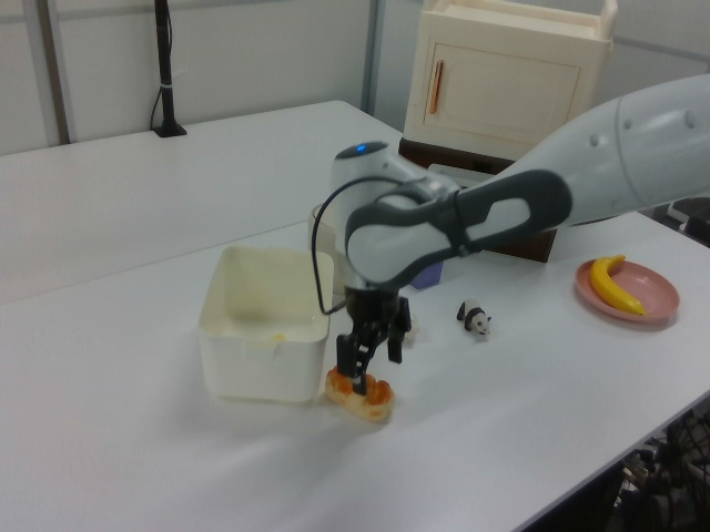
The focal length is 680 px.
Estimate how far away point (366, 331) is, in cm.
91.6
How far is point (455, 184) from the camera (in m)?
0.802
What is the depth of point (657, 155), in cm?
58.7
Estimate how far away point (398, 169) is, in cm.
80.1
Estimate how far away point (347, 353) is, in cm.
90.1
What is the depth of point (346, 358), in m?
0.906
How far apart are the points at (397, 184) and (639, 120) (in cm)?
29.2
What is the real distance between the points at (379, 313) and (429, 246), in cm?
22.3
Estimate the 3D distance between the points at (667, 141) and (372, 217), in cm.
29.2
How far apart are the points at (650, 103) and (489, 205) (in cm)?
16.5
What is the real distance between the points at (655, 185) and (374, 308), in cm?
40.0
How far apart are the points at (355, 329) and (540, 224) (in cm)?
35.5
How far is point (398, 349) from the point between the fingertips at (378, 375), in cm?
4.9
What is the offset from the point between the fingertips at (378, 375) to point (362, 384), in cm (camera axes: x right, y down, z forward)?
-2.5, 0.5, -4.6
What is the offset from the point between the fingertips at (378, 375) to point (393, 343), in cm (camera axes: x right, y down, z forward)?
2.2, -4.5, 1.6
